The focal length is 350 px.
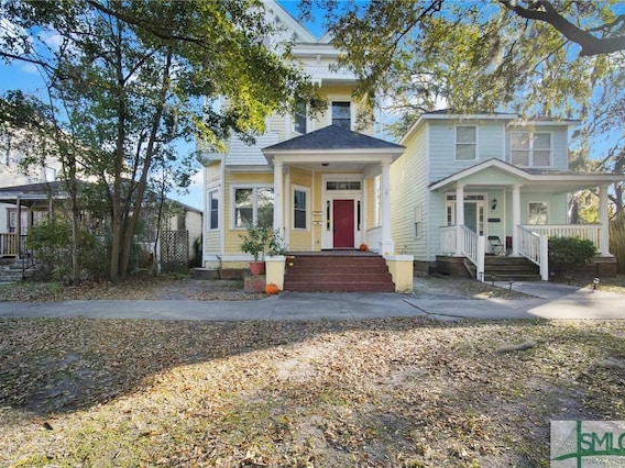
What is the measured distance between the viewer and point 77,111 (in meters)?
8.70

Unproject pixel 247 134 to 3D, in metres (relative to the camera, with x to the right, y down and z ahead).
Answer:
(-1.97, -2.99, 10.45)

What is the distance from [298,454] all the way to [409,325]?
357 cm

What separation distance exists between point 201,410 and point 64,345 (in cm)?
284

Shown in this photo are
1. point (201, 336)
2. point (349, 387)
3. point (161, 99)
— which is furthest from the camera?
point (161, 99)

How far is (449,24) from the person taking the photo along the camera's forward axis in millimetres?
7823

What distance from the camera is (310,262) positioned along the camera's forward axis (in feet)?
32.9

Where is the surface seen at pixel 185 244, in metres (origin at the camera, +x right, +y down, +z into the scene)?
(-5.23, 0.43, 14.30)

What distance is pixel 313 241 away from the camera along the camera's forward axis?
41.9 ft

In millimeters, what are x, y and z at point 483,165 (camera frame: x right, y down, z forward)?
(5892, -2368, 12004)

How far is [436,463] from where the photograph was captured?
2024 mm

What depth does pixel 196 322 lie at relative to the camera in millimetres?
5560

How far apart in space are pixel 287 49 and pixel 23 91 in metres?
6.29

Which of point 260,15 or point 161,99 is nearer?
point 260,15

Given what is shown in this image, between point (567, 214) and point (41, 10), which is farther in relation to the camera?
point (567, 214)

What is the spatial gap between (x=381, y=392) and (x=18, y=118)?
32.2 ft

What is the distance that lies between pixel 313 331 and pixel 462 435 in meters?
2.91

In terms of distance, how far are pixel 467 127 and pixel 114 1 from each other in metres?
12.7

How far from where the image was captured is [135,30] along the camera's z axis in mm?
7090

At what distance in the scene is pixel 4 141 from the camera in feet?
30.7

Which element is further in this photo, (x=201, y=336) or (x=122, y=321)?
(x=122, y=321)

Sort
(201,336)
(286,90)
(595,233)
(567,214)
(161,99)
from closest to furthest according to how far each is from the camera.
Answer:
(201,336) → (286,90) → (161,99) → (595,233) → (567,214)

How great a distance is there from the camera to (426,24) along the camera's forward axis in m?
7.67
